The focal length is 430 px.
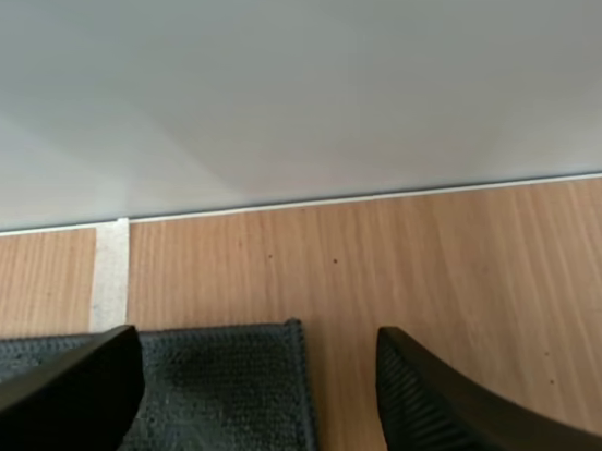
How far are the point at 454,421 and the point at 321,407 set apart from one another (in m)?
0.055

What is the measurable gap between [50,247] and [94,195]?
27 mm

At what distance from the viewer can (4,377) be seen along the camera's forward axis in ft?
0.417

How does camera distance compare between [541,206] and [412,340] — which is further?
[541,206]

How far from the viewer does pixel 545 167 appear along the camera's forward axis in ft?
0.405

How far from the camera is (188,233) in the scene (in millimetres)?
132

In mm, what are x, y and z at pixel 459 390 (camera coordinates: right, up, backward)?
(29, -30, -77)

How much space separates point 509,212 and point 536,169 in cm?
1.6

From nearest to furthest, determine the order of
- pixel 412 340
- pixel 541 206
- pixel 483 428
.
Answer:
pixel 483 428 → pixel 412 340 → pixel 541 206

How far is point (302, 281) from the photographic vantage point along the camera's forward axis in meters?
0.124

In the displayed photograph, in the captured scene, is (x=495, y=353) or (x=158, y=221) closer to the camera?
(x=495, y=353)

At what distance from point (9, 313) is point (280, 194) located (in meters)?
0.093

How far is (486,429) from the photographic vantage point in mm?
62

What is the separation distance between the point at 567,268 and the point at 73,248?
148 millimetres

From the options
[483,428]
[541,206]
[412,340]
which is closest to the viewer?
[483,428]

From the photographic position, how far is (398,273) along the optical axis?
121 millimetres

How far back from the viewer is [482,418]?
0.066 metres

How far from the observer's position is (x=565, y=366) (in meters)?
0.110

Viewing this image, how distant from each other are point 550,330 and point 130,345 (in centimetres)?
11.1

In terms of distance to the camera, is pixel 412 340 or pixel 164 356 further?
pixel 164 356

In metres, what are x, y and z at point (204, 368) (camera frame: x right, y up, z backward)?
(-0.028, -0.041, -0.122)

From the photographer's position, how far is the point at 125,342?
4.20 inches

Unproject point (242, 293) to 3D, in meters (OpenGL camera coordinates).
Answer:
(-0.017, -0.020, -0.125)
